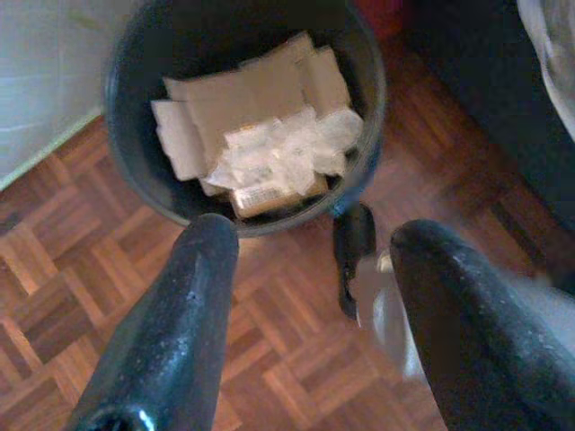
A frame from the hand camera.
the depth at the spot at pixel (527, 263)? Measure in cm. 60 cm
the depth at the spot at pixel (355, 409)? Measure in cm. 61 cm
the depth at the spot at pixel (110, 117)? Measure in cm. 37 cm
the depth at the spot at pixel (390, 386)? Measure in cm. 61 cm
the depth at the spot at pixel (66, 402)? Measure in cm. 66 cm
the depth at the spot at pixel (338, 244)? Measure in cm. 63 cm
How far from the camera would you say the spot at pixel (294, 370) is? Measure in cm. 63 cm
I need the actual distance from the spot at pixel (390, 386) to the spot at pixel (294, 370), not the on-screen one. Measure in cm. 16 cm
